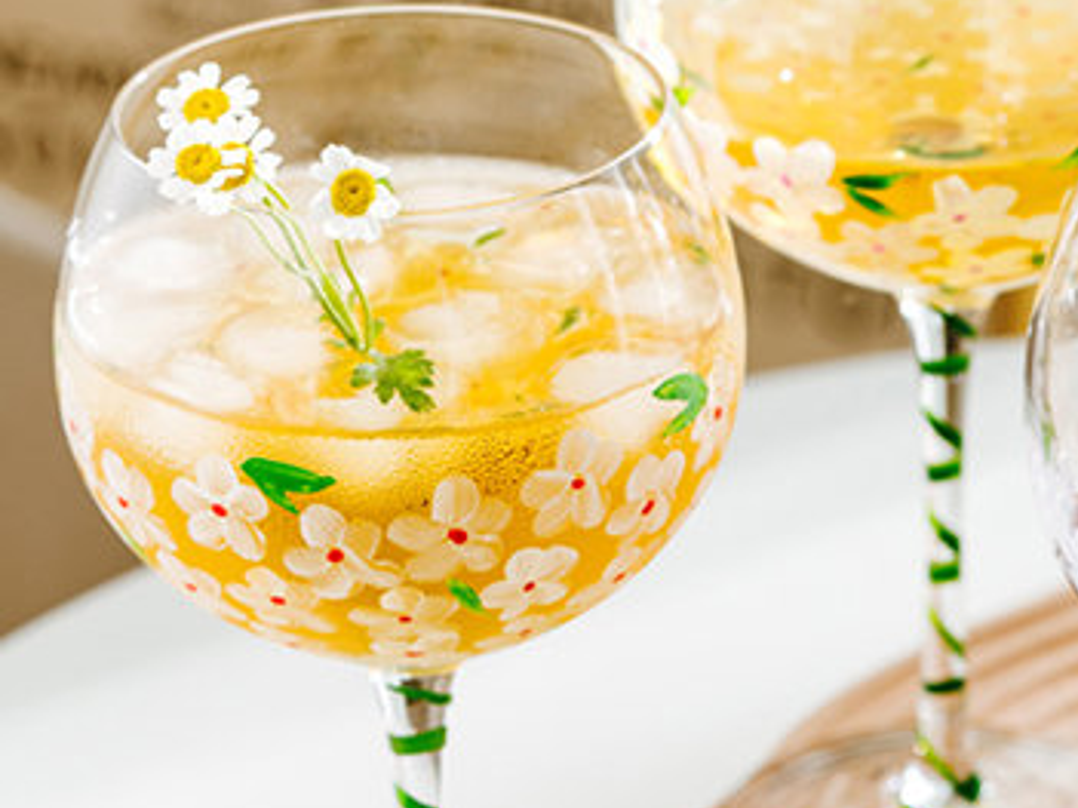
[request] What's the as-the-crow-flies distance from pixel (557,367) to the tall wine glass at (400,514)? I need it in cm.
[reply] approximately 3.4 centimeters
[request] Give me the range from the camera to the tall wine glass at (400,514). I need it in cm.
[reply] approximately 77.1 centimeters
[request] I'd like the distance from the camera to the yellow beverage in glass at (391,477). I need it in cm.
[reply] approximately 76.8 centimeters
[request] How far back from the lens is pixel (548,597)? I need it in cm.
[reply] approximately 79.8 centimeters
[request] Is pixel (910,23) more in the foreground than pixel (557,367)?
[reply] no
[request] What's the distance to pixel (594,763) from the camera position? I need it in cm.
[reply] approximately 99.9 centimeters
